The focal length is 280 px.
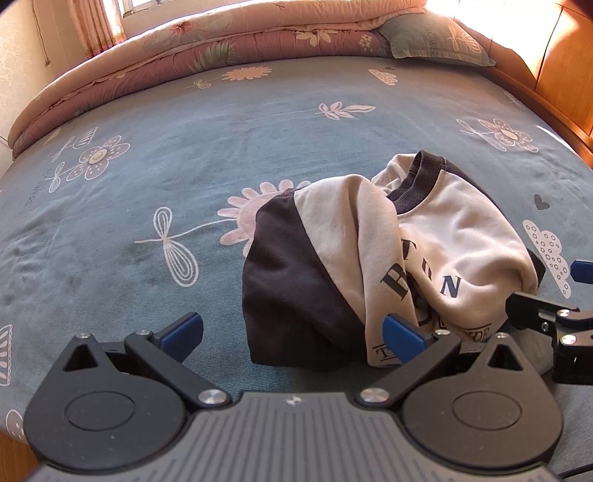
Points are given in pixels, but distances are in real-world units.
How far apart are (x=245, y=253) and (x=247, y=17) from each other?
2.756 feet

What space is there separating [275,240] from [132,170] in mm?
371

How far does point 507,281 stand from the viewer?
0.507 feet

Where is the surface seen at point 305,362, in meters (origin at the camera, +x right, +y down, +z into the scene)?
(0.009, 0.081, 0.188)

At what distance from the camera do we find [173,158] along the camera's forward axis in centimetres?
42.7

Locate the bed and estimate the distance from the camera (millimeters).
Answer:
(185, 155), 427 millimeters

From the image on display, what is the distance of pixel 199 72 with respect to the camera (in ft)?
2.471

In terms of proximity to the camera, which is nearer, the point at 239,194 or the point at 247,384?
the point at 247,384

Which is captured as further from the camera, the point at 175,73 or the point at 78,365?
the point at 175,73

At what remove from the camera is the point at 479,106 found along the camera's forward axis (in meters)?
0.534

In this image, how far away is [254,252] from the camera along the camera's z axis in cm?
21.3

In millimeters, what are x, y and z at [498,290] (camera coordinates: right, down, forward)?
(143, 28, 152)

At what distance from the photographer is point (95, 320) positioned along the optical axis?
254 mm

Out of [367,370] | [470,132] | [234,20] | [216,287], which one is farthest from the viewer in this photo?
[234,20]

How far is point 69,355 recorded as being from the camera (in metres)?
0.065

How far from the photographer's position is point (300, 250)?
0.659ft

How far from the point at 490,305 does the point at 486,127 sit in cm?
54.1

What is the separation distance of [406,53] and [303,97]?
0.472m
